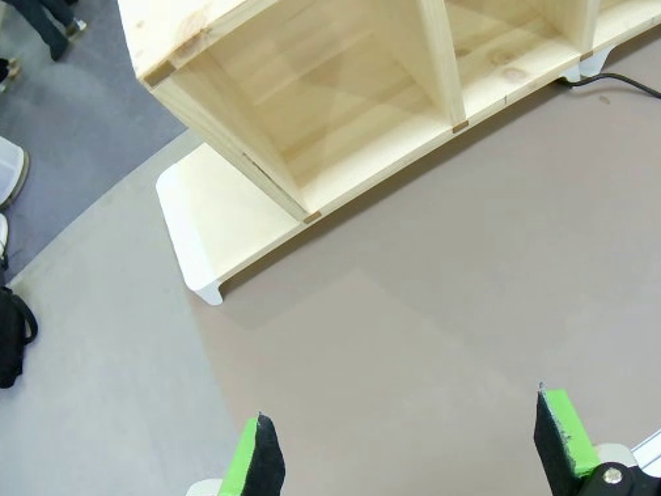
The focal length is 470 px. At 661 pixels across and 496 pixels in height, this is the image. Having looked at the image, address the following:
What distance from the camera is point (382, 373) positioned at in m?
0.513

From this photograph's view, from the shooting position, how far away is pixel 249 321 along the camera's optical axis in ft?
1.935

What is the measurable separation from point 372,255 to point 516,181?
19.3 centimetres

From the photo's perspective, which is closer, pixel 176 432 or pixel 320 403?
pixel 320 403

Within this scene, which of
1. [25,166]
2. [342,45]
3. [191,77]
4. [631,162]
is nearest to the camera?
[191,77]

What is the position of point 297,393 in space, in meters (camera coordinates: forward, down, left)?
(0.540, 0.170, 0.040)

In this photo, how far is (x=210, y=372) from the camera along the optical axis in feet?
4.883

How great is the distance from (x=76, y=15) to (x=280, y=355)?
10.317 ft

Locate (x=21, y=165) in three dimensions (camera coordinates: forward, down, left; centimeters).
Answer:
(222.2, -48.0, 171.3)

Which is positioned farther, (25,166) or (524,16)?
(25,166)

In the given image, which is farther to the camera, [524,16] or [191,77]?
[524,16]

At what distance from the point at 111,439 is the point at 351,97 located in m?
1.605

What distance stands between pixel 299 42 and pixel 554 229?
0.367 meters

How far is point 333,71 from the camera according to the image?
0.568 metres

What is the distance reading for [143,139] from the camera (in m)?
1.925

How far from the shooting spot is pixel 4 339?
5.885 feet

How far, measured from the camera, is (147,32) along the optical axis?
286 millimetres

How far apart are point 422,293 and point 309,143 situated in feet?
0.711

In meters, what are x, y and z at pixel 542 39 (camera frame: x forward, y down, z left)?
(0.487, -0.251, -0.246)

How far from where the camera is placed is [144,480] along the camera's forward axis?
1.478 m

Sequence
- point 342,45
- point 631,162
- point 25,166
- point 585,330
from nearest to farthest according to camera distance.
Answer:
point 585,330 → point 631,162 → point 342,45 → point 25,166

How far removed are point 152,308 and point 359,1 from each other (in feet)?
4.637

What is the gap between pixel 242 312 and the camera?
0.597m
